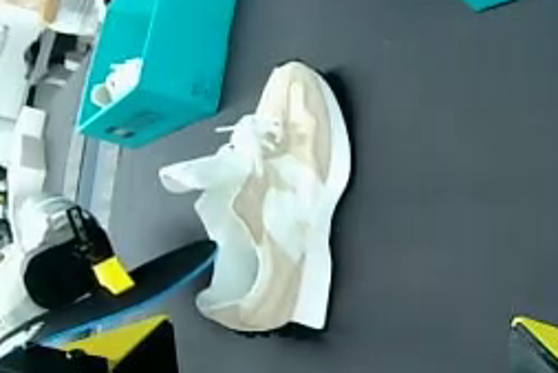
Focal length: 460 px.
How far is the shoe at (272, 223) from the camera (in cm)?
45.4
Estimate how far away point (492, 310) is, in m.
0.332
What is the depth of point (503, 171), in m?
0.352
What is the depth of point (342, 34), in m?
0.524
